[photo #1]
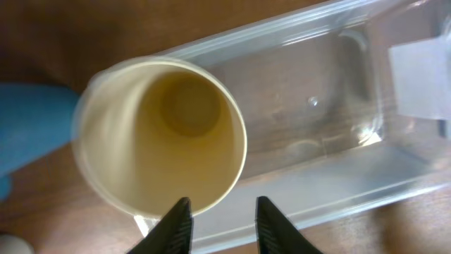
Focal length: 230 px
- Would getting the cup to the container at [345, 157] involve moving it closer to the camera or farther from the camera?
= farther
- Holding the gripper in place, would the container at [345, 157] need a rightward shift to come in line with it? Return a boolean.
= False
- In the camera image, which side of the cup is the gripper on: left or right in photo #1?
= right
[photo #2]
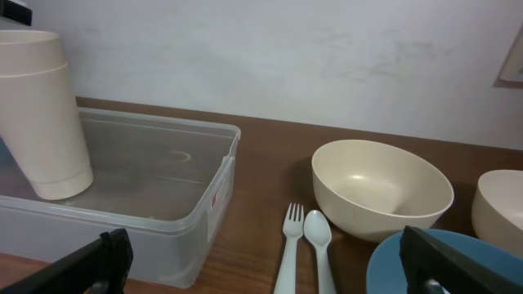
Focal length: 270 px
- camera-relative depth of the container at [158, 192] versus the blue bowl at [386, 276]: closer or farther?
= farther
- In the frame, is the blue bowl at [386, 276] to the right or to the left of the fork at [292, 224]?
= right
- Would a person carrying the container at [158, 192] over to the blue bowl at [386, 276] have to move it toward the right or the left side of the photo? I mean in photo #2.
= right
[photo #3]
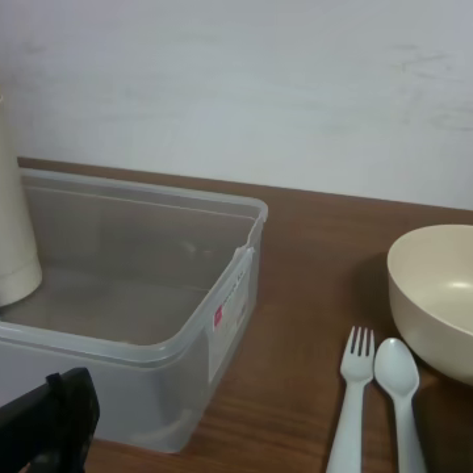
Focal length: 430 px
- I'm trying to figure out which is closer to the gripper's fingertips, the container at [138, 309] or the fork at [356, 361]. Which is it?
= fork
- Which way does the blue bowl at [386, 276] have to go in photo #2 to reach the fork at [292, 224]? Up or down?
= up
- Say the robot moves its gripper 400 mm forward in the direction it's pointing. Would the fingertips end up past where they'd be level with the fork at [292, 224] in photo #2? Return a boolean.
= True
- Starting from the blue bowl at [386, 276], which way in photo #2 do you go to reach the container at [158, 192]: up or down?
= up
